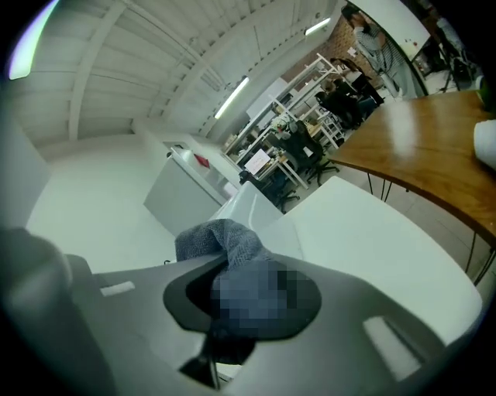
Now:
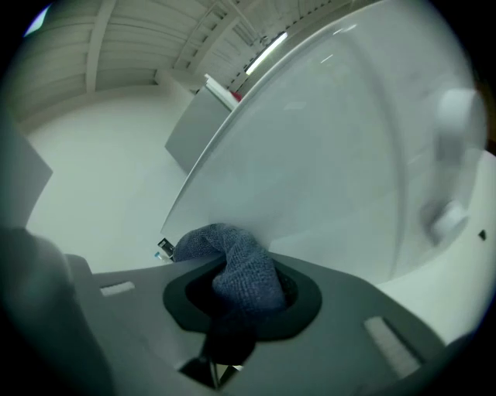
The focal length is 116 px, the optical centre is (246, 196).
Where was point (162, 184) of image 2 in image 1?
[144, 237]
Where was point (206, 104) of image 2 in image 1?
[175, 171]
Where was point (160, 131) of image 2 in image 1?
[138, 184]
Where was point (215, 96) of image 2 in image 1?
[181, 166]
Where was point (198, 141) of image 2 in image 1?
[171, 201]
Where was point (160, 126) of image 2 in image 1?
[138, 179]
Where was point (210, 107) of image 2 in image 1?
[178, 174]
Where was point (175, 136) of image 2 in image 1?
[152, 196]
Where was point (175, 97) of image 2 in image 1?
[151, 147]
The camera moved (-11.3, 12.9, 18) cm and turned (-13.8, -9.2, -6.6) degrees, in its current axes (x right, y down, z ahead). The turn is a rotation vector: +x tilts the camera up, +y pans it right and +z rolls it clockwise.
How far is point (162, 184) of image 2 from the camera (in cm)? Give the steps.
In image 1: (144, 237)
Lens distortion: too large to triangulate
Depth by eye ≈ 73.6 cm
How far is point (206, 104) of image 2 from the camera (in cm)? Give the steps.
In image 1: (175, 171)
Lens distortion: too large to triangulate
Depth by eye ≈ 53.4 cm
